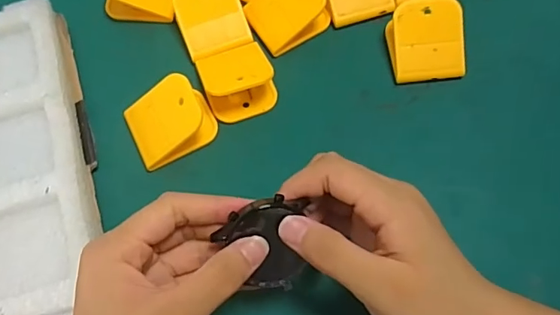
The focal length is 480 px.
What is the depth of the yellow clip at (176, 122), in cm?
32.3
